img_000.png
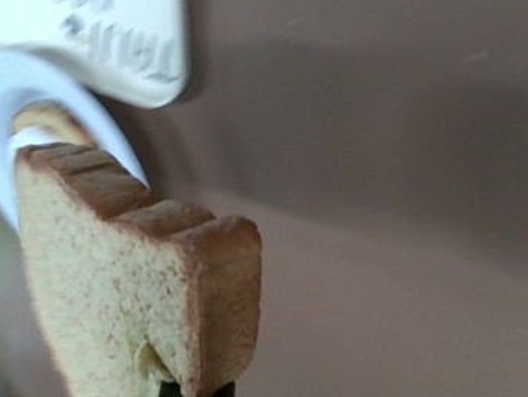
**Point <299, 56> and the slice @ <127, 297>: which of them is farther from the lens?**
Point <299, 56>.

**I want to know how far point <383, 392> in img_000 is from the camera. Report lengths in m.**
0.446 m.

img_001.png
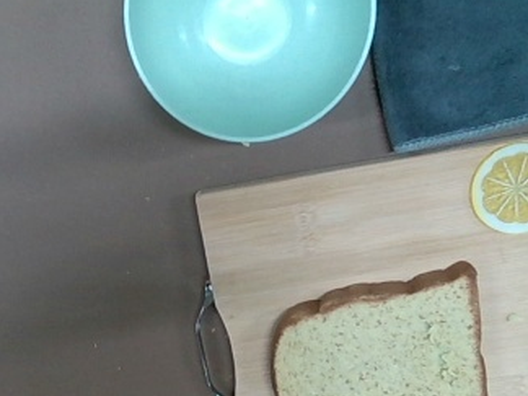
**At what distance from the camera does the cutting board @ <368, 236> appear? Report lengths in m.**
0.423 m.

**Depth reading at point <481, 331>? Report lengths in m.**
0.442 m.

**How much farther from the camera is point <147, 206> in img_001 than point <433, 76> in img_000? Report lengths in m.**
0.119 m.

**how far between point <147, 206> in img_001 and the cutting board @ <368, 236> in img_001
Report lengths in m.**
0.148 m.

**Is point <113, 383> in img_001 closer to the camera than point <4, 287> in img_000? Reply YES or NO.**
YES.

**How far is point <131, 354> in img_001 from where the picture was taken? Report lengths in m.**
0.444 m.

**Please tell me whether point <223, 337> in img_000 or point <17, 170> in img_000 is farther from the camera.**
Point <17, 170> in img_000.

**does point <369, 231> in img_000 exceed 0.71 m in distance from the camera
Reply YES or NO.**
NO.

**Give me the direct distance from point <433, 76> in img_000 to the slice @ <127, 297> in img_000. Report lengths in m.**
0.211 m.

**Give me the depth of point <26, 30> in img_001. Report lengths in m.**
0.391 m.

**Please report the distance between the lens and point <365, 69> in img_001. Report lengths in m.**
0.408 m.

